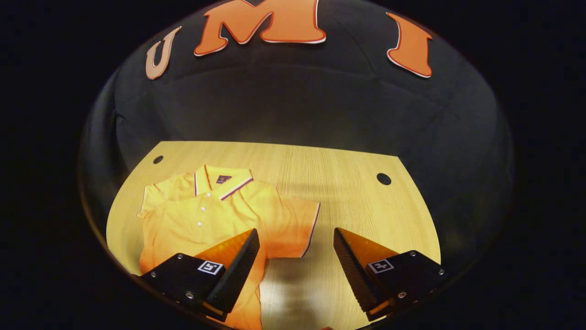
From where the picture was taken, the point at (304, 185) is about 14.4 inches away.
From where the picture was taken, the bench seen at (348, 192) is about 13.6 inches away.
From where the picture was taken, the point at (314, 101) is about 14.4 inches away.
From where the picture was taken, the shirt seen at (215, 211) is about 11.1 inches away.
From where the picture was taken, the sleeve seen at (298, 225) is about 10.9 inches away.
